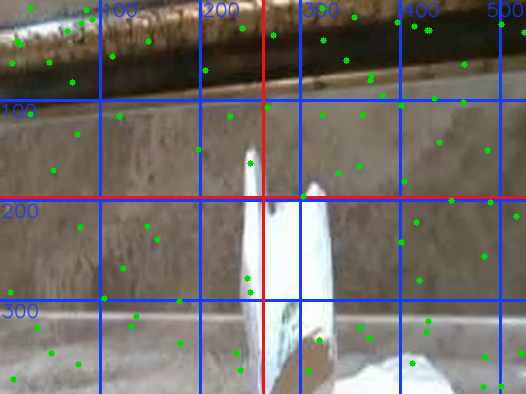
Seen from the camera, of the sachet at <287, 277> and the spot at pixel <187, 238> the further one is the spot at pixel <187, 238>.
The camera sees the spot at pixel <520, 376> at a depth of 0.384 meters.
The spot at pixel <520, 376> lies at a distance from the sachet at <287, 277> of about 0.194 meters.
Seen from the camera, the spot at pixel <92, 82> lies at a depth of 0.494 meters.
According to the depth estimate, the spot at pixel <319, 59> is 0.446 meters from the camera.
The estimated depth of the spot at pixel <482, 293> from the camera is 0.442 meters.
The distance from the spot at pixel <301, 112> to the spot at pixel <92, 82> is 0.161 meters.
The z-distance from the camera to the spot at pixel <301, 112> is 0.456 meters.
